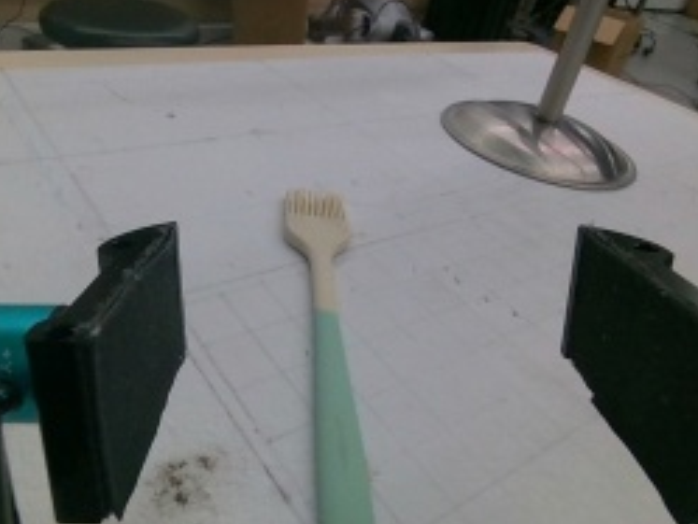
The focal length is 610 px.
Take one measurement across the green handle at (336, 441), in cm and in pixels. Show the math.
Actual size ≈ 1.6 cm
Endpoints: (314, 444), (361, 439)
Size in the image = √((361 − 314)² + (444 − 439)²) = 47 px
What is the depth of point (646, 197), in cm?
41.3
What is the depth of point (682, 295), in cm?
7.8
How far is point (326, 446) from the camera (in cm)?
19.5
